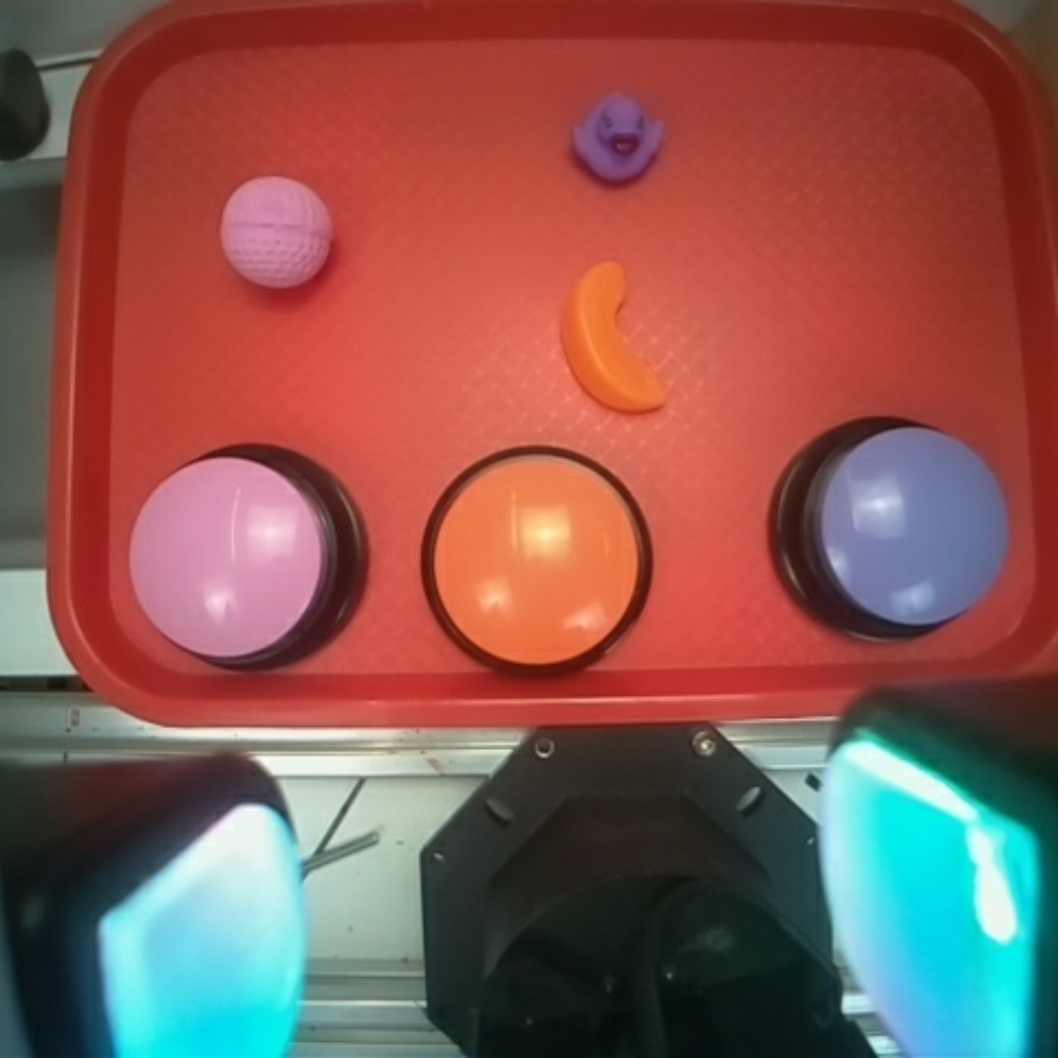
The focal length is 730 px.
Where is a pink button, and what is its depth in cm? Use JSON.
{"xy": [236, 558], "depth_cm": 24.9}
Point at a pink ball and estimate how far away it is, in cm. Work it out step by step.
Location: (276, 232)
Opposite edges: (276, 177), (276, 289)
Span in the image = 289 - 177 = 112 px
Real span ~ 4.0 cm
Distance = focal length * real span / span in the image = 730 * 4.0 / 112 = 26.1 cm
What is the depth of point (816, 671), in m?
0.286
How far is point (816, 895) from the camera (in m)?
0.259
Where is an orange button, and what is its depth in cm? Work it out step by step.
Location: (534, 558)
Opposite edges: (536, 450), (536, 673)
Span in the image = 673 - 450 = 223 px
Real span ~ 7.8 cm
Distance = focal length * real span / span in the image = 730 * 7.8 / 223 = 25.5 cm
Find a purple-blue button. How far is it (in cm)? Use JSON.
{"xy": [902, 527], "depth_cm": 25.5}
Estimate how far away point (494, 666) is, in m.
0.268
